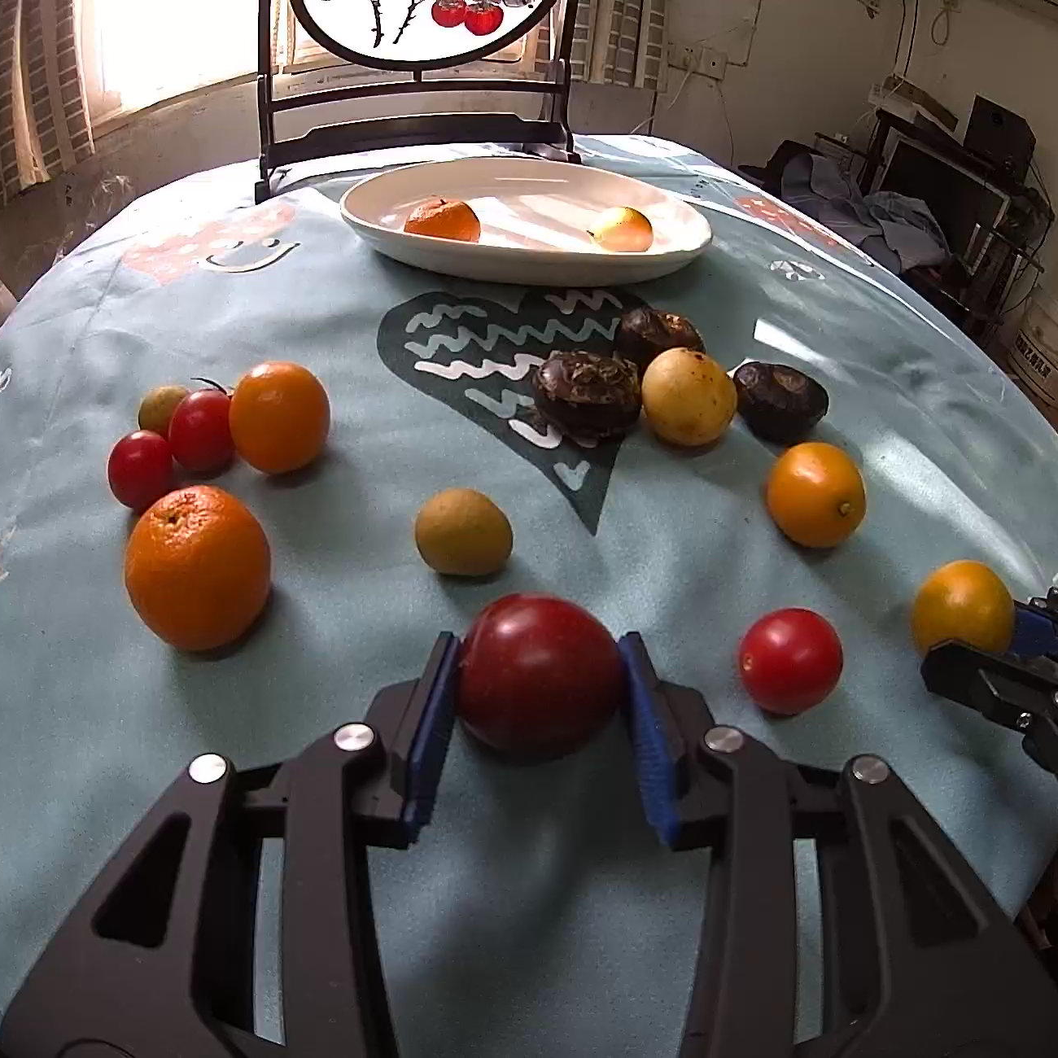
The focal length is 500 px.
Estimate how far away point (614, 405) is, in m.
0.18
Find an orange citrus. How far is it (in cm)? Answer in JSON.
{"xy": [816, 495], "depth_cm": 14.5}
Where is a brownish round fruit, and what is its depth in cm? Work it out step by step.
Location: (464, 532)
Edge pixels: (413, 533), (513, 533)
Size in pixels = 513 - 413 = 100 px
Actual size ≈ 2.8 cm
Depth = focal length * actual size / size in pixels = 500 * 2.8 / 100 = 14.0 cm
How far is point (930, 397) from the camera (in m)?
0.25
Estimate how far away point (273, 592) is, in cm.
13.5
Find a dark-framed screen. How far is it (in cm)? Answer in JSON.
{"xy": [416, 137], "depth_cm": 43.9}
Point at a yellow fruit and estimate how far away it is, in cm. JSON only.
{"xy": [622, 230], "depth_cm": 26.6}
